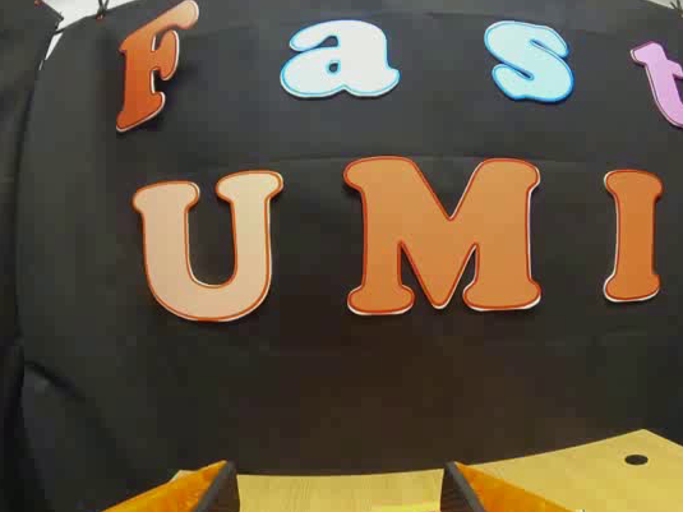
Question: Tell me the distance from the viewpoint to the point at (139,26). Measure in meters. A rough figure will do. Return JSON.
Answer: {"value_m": 0.89}

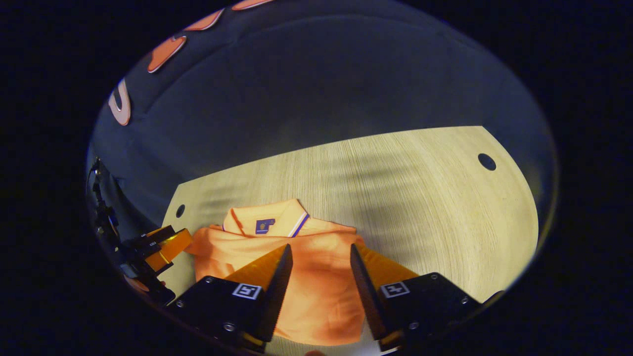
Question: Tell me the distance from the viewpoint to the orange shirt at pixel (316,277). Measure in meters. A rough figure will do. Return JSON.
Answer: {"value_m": 0.17}

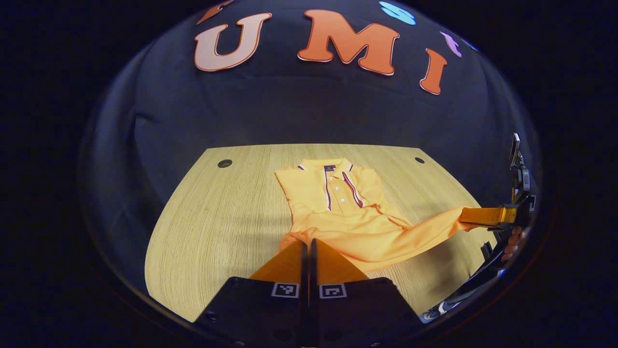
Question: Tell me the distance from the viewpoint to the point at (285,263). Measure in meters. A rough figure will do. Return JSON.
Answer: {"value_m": 0.10}

